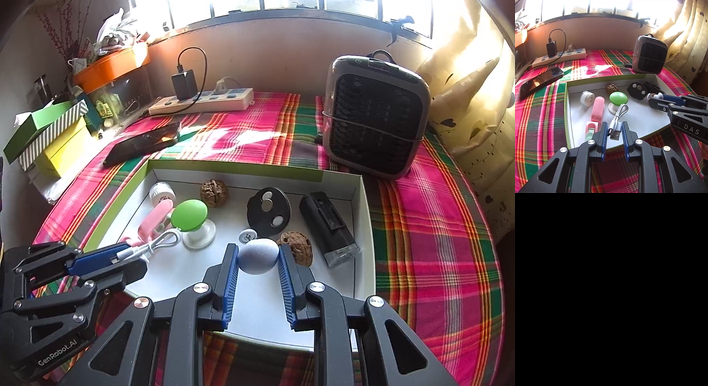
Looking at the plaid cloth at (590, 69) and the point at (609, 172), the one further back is the plaid cloth at (590, 69).
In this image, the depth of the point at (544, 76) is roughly 8.9 in.
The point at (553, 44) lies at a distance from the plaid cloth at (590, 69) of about 8.4 in.
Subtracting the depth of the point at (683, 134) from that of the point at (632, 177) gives -2.2 in.
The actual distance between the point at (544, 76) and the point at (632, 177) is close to 13.0 in.
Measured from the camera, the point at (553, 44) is 10.8 in away.
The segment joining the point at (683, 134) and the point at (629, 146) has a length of 7.0 in.
